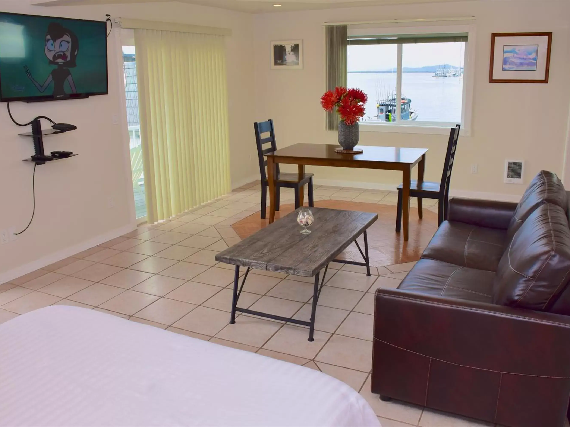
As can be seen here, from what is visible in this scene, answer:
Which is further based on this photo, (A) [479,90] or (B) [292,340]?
(A) [479,90]

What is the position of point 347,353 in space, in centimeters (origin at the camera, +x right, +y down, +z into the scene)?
(35, 78, 289)

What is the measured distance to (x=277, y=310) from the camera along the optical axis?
3.41m

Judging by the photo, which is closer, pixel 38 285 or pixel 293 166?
pixel 38 285

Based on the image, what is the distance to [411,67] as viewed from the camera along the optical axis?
6.30 m

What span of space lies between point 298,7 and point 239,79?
1.17 meters

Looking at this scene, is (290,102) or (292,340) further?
(290,102)

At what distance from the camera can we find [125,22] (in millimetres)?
4716

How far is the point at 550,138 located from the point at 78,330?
5.45 metres

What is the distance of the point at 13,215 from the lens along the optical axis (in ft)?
13.1

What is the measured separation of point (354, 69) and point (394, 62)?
1.71 feet

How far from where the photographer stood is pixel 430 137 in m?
6.30

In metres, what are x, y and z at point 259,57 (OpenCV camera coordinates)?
(-0.35, -2.13, 7.03)

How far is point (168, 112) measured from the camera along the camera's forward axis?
543 cm

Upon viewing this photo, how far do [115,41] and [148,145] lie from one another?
1046 millimetres

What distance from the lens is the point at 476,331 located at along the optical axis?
2.15m

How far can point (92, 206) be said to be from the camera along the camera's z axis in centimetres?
473

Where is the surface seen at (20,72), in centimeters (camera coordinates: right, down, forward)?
(-194, -104, 380)

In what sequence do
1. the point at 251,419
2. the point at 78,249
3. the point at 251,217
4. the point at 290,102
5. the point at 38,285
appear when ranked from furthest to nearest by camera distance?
the point at 290,102 → the point at 251,217 → the point at 78,249 → the point at 38,285 → the point at 251,419

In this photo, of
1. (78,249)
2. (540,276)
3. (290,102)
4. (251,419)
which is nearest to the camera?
(251,419)

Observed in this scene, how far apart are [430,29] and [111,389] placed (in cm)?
563

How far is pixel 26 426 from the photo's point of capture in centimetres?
141

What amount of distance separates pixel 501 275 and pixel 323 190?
4446 mm
